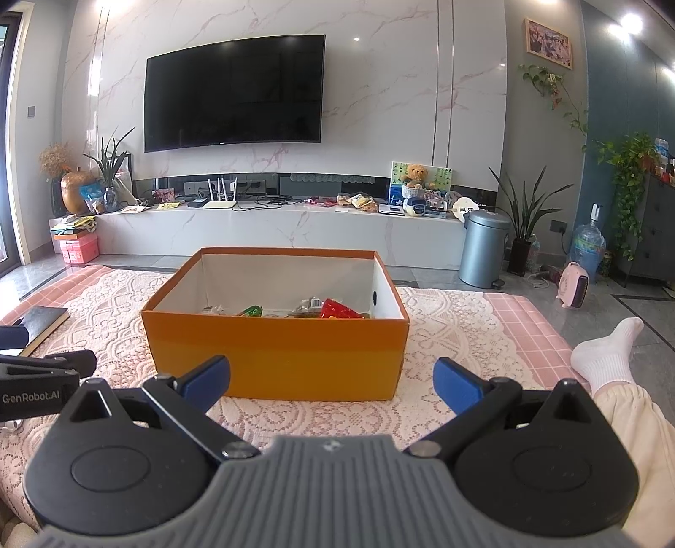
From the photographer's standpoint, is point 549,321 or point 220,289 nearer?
point 220,289

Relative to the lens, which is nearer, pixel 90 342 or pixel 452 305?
pixel 90 342

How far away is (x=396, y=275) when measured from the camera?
171.4 centimetres

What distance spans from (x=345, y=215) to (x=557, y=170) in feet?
5.324

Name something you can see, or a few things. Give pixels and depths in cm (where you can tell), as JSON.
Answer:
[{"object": "orange cardboard box", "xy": [274, 350], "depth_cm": 31.2}, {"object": "green packet", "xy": [252, 311]}, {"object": "pink mat", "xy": [531, 333], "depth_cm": 50.8}, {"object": "TV bench", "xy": [274, 228], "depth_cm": 174.5}, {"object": "red bag", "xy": [338, 310]}, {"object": "metal bin", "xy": [483, 249], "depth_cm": 155.4}]

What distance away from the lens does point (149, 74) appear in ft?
4.703

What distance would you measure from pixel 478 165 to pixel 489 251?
64.8 centimetres

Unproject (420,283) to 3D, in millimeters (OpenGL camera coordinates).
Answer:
(459, 7, -1658)

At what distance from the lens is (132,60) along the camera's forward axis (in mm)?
1442

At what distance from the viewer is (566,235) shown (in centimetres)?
199.4

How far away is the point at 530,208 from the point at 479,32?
121.9cm

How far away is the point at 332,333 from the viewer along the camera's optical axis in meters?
0.306

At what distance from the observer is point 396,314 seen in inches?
14.24

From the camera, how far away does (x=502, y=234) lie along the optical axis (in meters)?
1.502

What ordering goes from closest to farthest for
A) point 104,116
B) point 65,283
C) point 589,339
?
point 65,283 → point 589,339 → point 104,116

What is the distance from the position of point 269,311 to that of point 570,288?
170.4 centimetres

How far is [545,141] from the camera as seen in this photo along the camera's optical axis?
168.2 centimetres

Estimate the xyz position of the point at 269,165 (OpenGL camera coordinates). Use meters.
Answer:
(-0.408, 0.741, -1.830)
